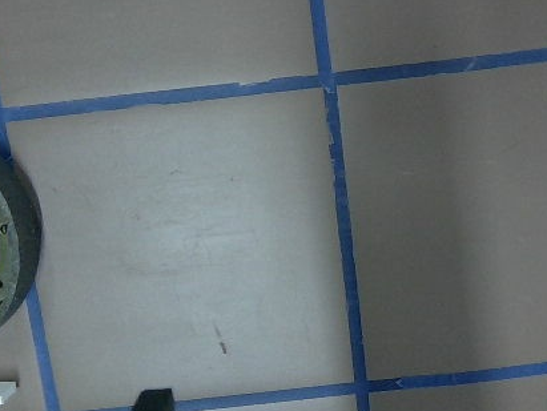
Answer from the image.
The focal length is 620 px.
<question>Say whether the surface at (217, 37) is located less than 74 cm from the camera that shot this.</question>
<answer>Yes.</answer>
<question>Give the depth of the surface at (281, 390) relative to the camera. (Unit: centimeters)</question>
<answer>48.9 cm.</answer>
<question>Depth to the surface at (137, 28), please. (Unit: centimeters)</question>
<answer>43.6 cm.</answer>
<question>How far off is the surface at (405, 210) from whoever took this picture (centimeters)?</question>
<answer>45.4 cm.</answer>
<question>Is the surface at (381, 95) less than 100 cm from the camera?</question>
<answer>Yes.</answer>
